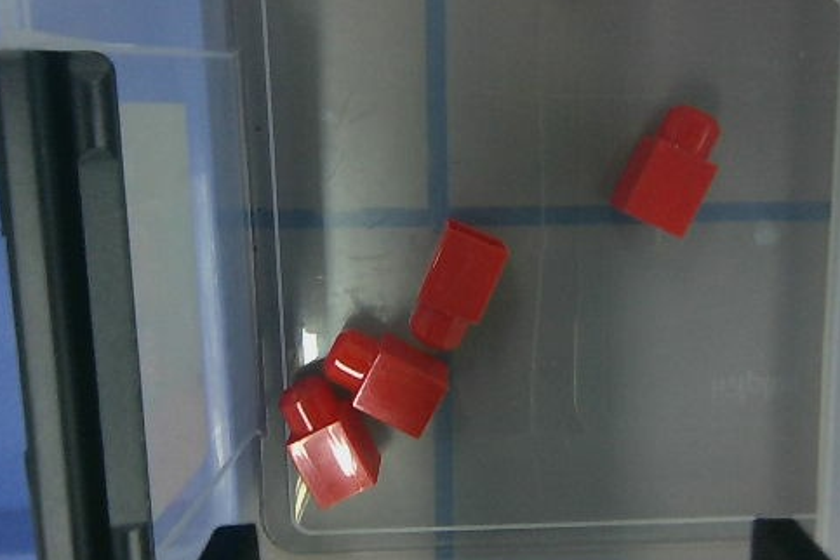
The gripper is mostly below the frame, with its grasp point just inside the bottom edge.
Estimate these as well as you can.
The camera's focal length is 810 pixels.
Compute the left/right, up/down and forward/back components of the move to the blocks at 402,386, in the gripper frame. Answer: Left 3.1 centimetres / down 3.5 centimetres / forward 22.6 centimetres
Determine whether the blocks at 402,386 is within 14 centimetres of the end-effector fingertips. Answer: No
